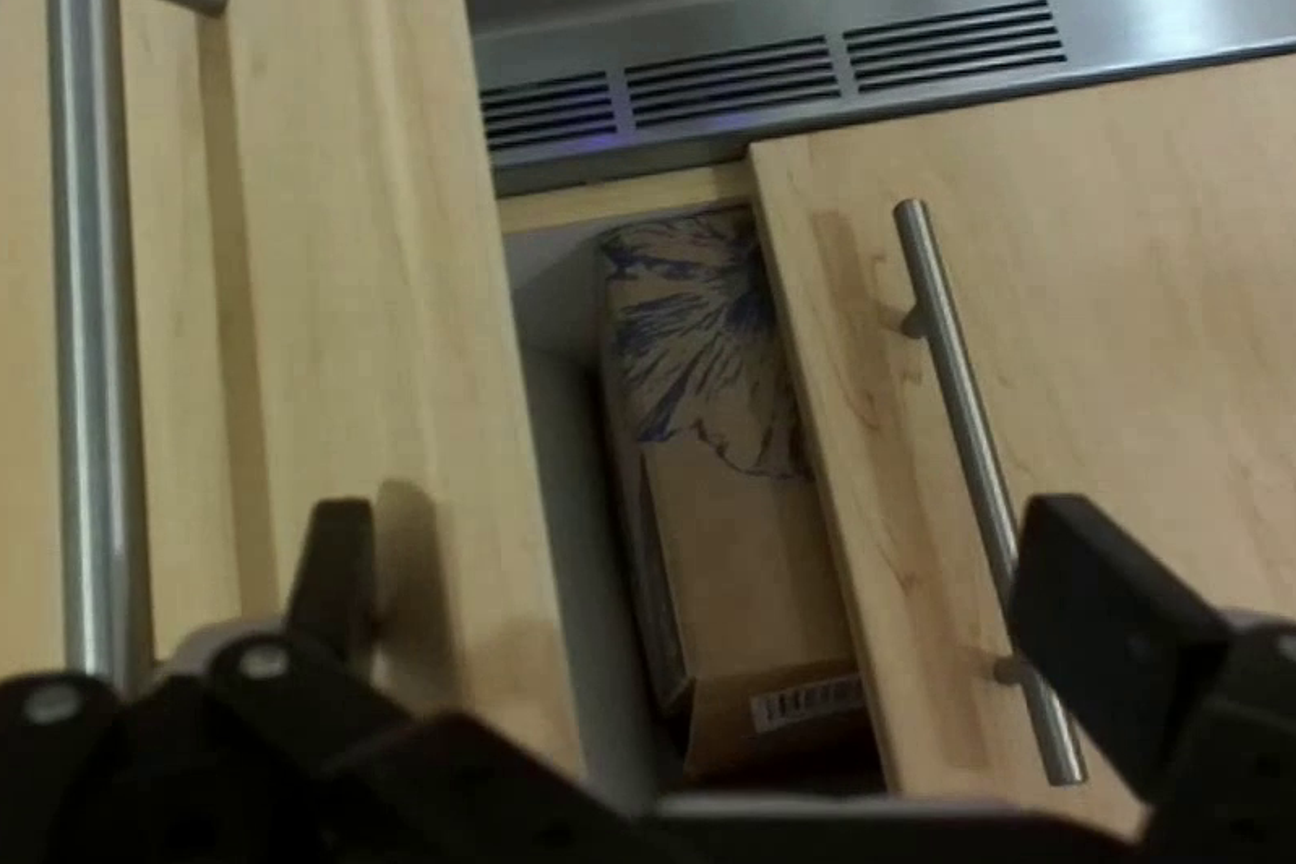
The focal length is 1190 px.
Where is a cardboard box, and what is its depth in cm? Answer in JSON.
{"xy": [745, 543], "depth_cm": 45.0}
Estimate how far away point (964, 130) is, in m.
0.47
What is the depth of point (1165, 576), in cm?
13.4
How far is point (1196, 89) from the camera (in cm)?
46.7
